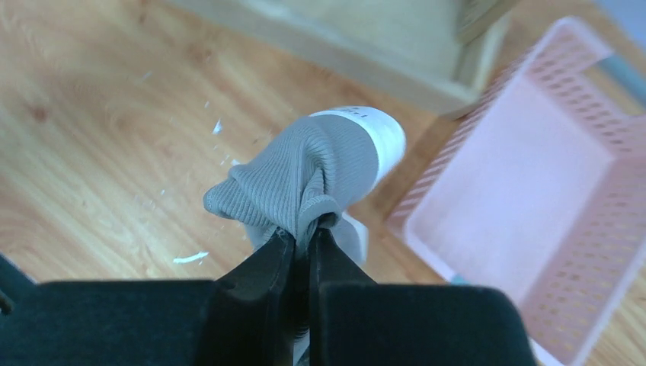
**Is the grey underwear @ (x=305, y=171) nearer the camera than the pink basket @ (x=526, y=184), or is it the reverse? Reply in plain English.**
The grey underwear is nearer the lens.

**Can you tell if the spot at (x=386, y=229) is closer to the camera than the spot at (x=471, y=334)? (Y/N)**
N

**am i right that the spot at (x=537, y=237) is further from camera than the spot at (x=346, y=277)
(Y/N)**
Y

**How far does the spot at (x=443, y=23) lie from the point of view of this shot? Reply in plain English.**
Maybe 39.9cm.

